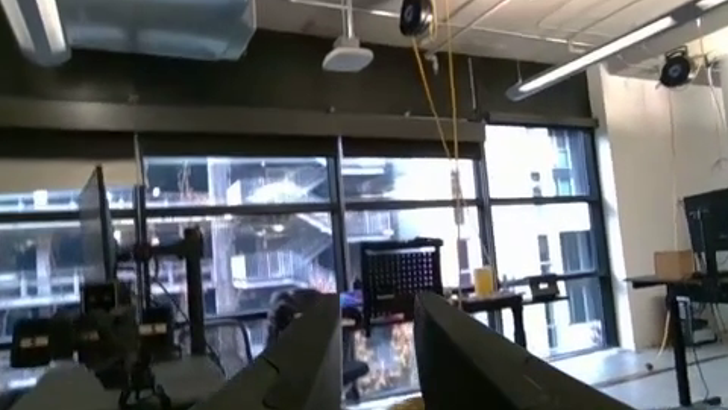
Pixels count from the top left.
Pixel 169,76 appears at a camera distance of 357.2 cm.
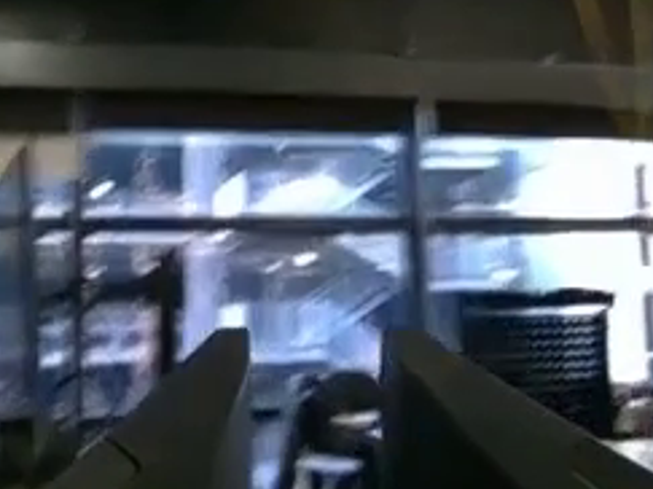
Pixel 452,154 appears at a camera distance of 416.6 cm.
